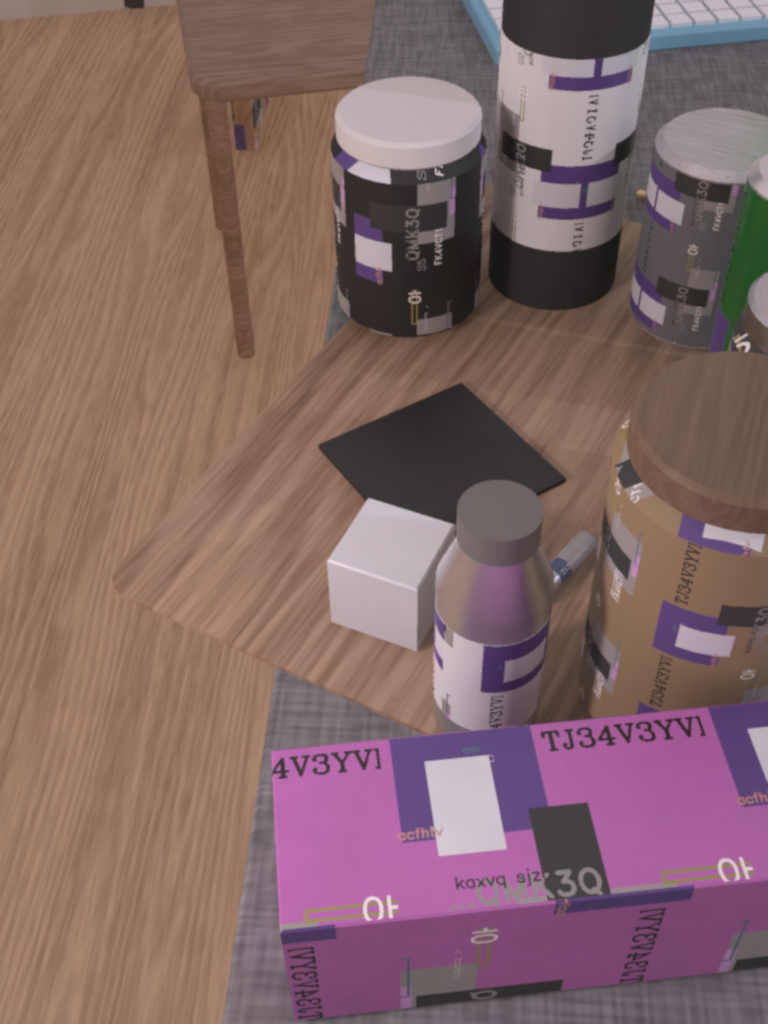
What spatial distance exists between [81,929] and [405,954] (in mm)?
960

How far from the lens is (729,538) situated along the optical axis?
1.260 ft

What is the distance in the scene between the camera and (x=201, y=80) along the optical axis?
1.58 metres

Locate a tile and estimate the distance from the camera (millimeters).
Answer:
(437, 455), 606 millimeters

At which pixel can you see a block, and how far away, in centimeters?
[388,573], 49.9 centimeters

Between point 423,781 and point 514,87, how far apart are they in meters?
0.38

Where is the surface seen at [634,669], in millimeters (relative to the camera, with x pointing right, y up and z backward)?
(93, -59, -446)

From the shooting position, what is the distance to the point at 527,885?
37.2cm

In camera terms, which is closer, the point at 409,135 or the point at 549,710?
the point at 549,710

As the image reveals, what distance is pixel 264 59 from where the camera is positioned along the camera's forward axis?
1.62 m

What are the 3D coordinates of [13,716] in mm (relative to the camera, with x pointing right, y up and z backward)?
(-442, -244, -1428)

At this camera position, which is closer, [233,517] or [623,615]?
[623,615]

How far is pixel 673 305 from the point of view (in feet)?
2.13

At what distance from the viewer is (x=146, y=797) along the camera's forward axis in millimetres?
1348

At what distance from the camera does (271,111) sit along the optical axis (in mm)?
2476

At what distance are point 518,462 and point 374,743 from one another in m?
0.23

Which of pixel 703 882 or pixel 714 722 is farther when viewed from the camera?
pixel 714 722

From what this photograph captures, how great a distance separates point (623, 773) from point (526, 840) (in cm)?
4.2

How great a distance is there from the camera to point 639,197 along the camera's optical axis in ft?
2.55
